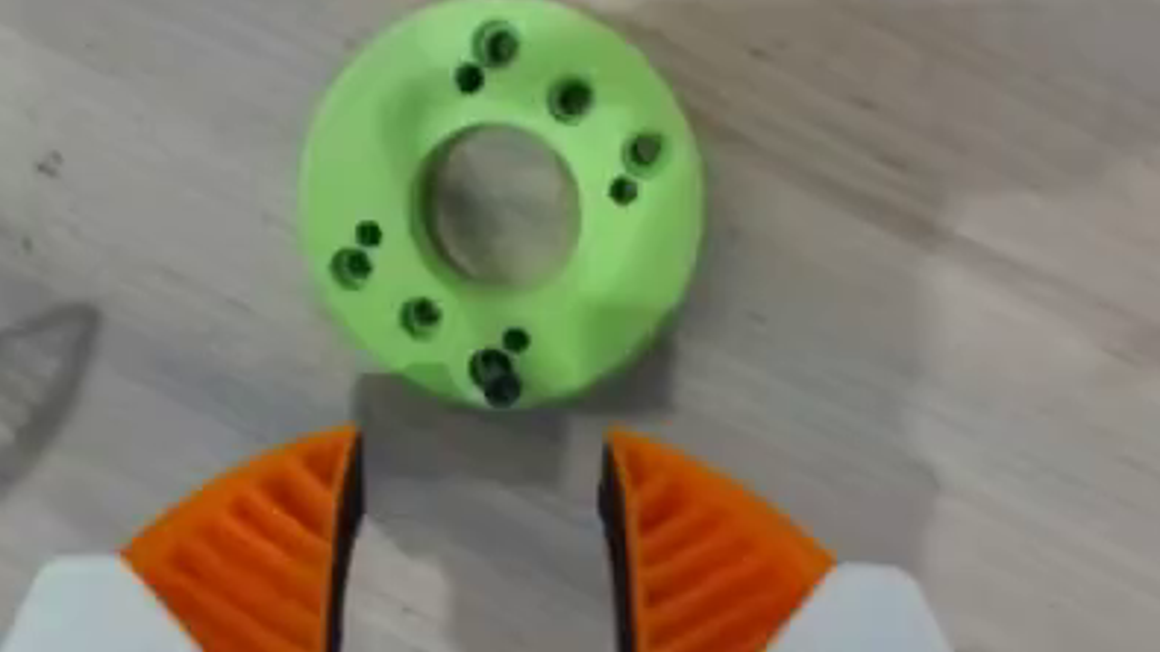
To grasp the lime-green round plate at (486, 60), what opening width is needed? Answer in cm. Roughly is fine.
9
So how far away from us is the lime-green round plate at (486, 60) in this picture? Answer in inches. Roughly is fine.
9
